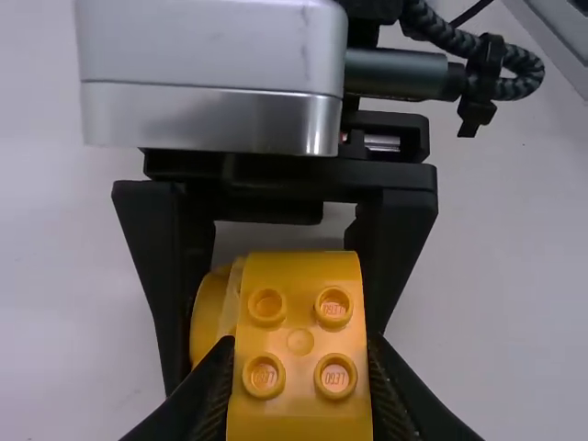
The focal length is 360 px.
The range from the camera to the yellow four-stud brick located at x=300, y=341 is 8.7 cm.
Aiming the tool tip at the yellow four-stud brick located at x=300, y=341 without moving forward requires 0.1 cm to the left and 0.9 cm up.
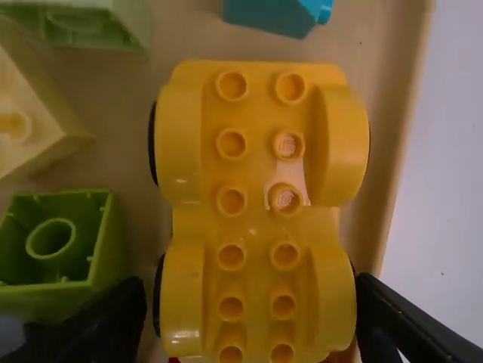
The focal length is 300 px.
The range from the camera to the pale yellow block located at x=33, y=128 is 8.1 cm.
Aiming the tool tip at the teal block located at x=263, y=15 without moving forward requires 0.5 cm to the right and 8.0 cm up.
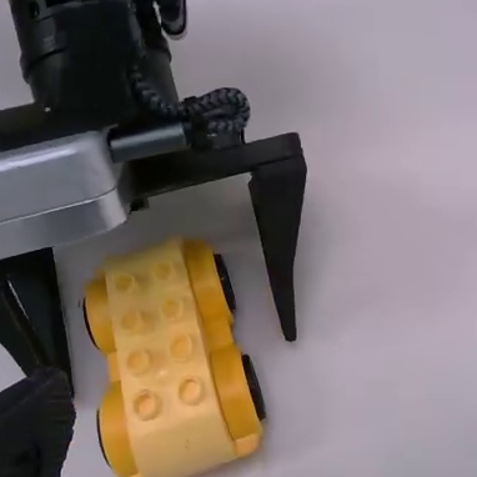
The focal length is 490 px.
The range from the camera to the wheels located at x=115, y=433 is 17.4 cm.
Aiming the tool tip at the wheels located at x=115, y=433 without moving forward requires 6.8 cm to the left and 7.5 cm down.
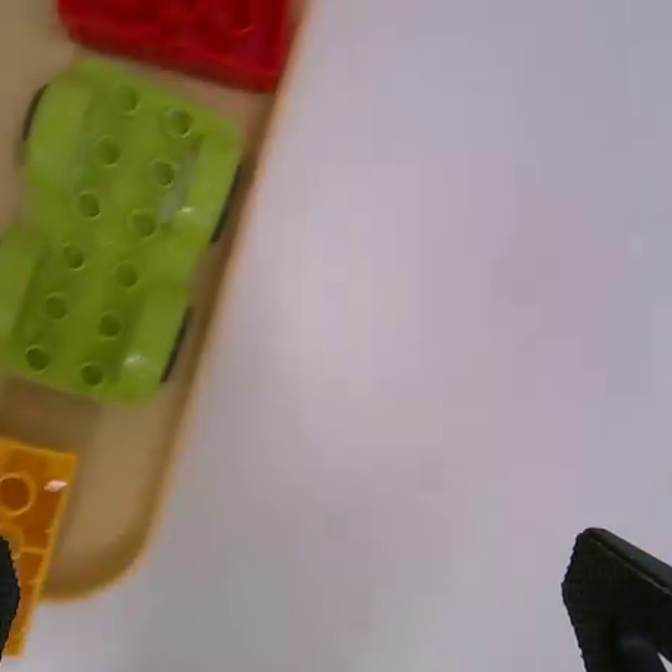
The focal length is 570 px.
The range from the camera to the orange studded brick located at x=6, y=505 is 17.5 cm.
